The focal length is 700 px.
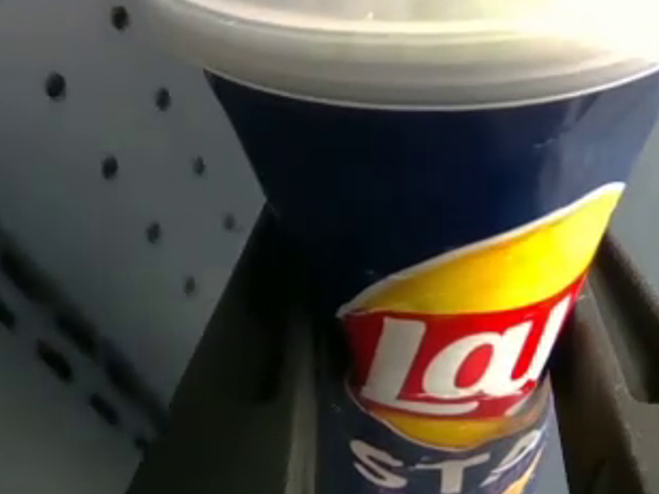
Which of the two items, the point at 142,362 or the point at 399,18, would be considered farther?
the point at 142,362

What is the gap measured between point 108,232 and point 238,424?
11.6 cm

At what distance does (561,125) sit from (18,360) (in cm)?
14.3

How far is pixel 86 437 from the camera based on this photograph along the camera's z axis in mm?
190

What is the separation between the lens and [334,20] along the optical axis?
0.062 meters

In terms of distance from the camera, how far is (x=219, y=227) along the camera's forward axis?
22.2 centimetres

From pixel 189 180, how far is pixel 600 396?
14.9 cm

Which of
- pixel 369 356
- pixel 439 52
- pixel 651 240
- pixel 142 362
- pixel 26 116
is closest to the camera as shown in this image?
pixel 439 52

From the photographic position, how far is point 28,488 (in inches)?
7.02

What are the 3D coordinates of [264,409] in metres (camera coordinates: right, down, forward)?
(-0.007, 0.018, 0.080)

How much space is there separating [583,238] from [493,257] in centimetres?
1.2

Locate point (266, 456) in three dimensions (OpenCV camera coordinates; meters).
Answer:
(-0.006, 0.022, 0.075)

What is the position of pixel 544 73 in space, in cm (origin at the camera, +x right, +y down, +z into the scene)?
(1.9, -1.5, 6.0)

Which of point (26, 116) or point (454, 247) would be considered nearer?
point (454, 247)

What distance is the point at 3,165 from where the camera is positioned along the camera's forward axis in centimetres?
15.3

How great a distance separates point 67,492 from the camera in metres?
0.189

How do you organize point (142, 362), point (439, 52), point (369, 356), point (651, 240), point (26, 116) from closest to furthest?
point (439, 52) → point (369, 356) → point (26, 116) → point (142, 362) → point (651, 240)

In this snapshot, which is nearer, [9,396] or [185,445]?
[185,445]

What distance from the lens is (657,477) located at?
68 millimetres

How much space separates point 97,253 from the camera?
0.593ft

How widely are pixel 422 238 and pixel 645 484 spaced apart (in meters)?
0.033

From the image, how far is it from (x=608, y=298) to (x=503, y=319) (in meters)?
0.020

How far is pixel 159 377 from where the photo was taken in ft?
0.687
